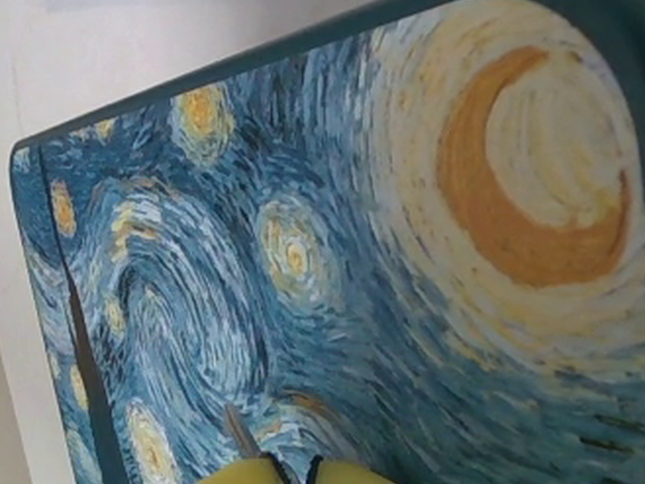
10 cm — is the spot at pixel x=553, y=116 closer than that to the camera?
yes
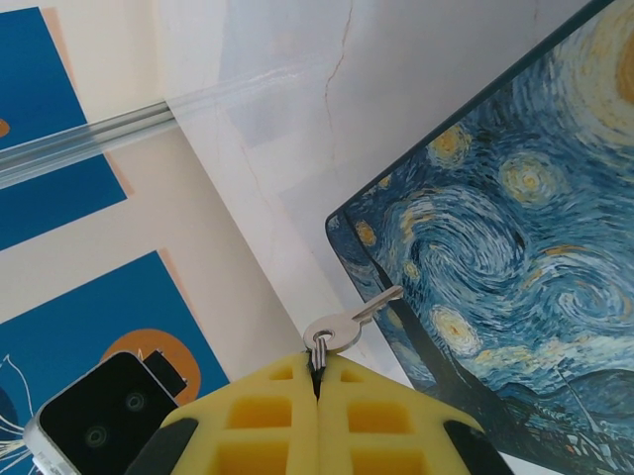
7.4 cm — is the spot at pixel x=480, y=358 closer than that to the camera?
no
